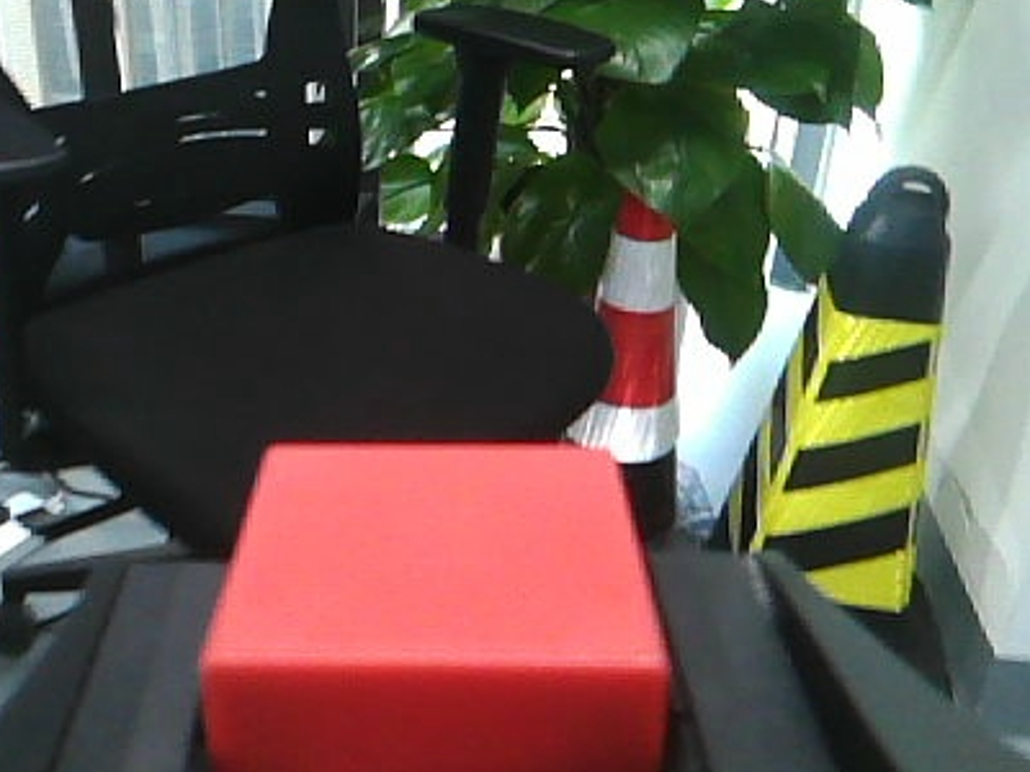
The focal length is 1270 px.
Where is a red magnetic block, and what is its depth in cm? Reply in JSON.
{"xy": [436, 665], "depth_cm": 8.0}
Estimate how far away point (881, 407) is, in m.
1.274
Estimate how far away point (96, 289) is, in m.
1.322
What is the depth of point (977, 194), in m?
1.485
